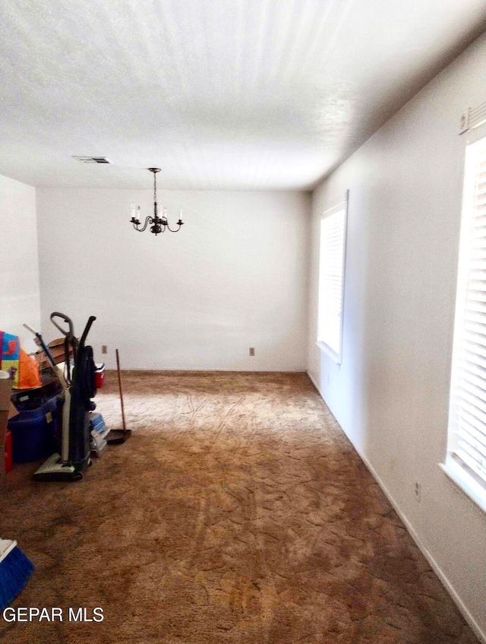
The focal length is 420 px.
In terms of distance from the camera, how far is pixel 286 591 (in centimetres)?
206

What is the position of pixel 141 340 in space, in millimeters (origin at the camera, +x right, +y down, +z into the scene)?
(-1479, 266, 6176)

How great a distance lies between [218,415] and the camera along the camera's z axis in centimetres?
446

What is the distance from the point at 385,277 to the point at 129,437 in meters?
2.63

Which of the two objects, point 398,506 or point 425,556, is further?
point 398,506

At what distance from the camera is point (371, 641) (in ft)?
5.84

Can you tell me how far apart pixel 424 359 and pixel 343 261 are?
6.17 feet

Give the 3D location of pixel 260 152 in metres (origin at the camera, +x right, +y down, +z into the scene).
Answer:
(0.16, -1.50, 3.74)

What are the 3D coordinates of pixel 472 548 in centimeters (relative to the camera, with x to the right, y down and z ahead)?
(100, 99, 184)

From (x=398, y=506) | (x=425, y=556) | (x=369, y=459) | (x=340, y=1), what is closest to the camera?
(x=340, y=1)

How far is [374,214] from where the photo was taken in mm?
3172

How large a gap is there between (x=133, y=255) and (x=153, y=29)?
438 cm

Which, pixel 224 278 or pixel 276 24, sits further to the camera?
pixel 224 278

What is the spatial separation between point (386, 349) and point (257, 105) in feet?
5.91

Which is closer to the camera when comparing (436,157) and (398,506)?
(436,157)

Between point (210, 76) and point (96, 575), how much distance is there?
8.69ft

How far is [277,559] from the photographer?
7.48 ft

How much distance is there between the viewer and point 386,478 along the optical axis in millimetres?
2916

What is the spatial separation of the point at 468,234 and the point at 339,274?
2.49 meters

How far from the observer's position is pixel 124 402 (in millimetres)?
4863

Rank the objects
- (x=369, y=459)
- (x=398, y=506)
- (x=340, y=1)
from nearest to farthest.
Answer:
1. (x=340, y=1)
2. (x=398, y=506)
3. (x=369, y=459)

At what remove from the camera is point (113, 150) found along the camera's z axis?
3.74 metres

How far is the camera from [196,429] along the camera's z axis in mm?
4070
